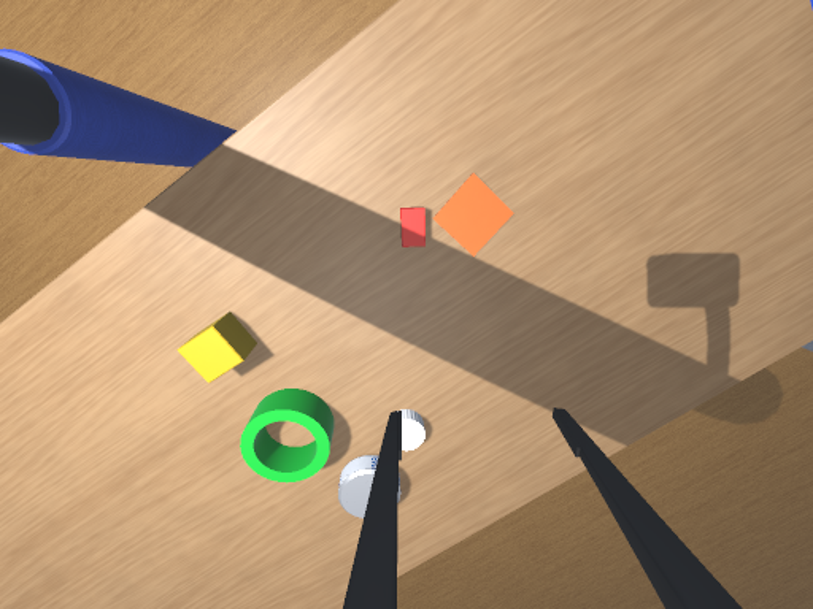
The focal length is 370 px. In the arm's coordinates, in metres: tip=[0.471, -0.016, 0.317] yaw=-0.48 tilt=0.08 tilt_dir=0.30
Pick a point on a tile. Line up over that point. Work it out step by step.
Tile: at (473, 214)
Spot straight below the gripper: (415, 265)
Error right in the picture ≈ 0.068 m
Error up in the picture ≈ 0.058 m
Picture right, in the arm's axes = (cos(yaw), sin(yaw)) = (cos(-0.48), sin(-0.48)) = (0.887, -0.462)
Picture up, in the arm's axes = (-sin(yaw), cos(yaw)) = (0.462, 0.887)
Move = error right × picture right + error up × picture up = 0.068 × (0.887, -0.462) + 0.058 × (0.462, 0.887) = (0.087, 0.020) m
New position = tip + move = (0.471, -0.016) + (0.087, 0.020) = (0.558, 0.004) m
Distance to move = √(0.087² + 0.020²) = 0.089 m
Already lined up (within 0.02 m)? 0.089 ≥ 0.02, so no
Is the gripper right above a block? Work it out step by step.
Block: at (413, 227)
Spot straight below the gripper: (415, 265)
Error right in the picture ≈ -0.003 m
Error up in the picture ≈ 0.047 m
Picture right, in the arm's axes = (cos(yaw), sin(yaw)) = (cos(-0.48), sin(-0.48)) = (0.887, -0.462)
Picture up, in the arm's axes = (-sin(yaw), cos(yaw)) = (0.462, 0.887)
Move = error right × picture right + error up × picture up = -0.003 × (0.887, -0.462) + 0.047 × (0.462, 0.887) = (0.019, 0.043) m
New position = tip + move = (0.471, -0.016) + (0.019, 0.043) = (0.490, 0.027) m
Distance to move = √(0.019² + 0.043²) = 0.047 m
Lined up (within 0.02 m)? 0.047 ≥ 0.02, so no
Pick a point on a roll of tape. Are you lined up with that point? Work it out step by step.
Roll of tape: at (283, 455)
Spot straight below the gripper: (415, 265)
Error right in the picture ≈ -0.178 m
Error up in the picture ≈ -0.248 m
Picture right, in the arm's axes = (cos(yaw), sin(yaw)) = (cos(-0.48), sin(-0.48)) = (0.887, -0.462)
Picture up, in the arm's axes = (-sin(yaw), cos(yaw)) = (0.462, 0.887)
Move = error right × picture right + error up × picture up = -0.178 × (0.887, -0.462) + (-0.248) × (0.462, 0.887) = (-0.272, -0.138) m
New position = tip + move = (0.471, -0.016) + (-0.272, -0.138) = (0.199, -0.154) m
Distance to move = √((-0.272)² + (-0.138)²) = 0.305 m
Lined up (within 0.02 m)? 0.305 ≥ 0.02, so no
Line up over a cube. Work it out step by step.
Cube: at (218, 348)
Spot straight below the gripper: (415, 265)
Error right in the picture ≈ -0.221 m
Error up in the picture ≈ -0.076 m
Picture right, in the arm's axes = (cos(yaw), sin(yaw)) = (cos(-0.48), sin(-0.48)) = (0.887, -0.462)
Picture up, in the arm's axes = (-sin(yaw), cos(yaw)) = (0.462, 0.887)
Move = error right × picture right + error up × picture up = -0.221 × (0.887, -0.462) + (-0.076) × (0.462, 0.887) = (-0.231, 0.035) m
New position = tip + move = (0.471, -0.016) + (-0.231, 0.035) = (0.240, 0.019) m
Distance to move = √((-0.231)² + 0.035²) = 0.234 m
Already lined up (within 0.02 m)? 0.234 ≥ 0.02, so no
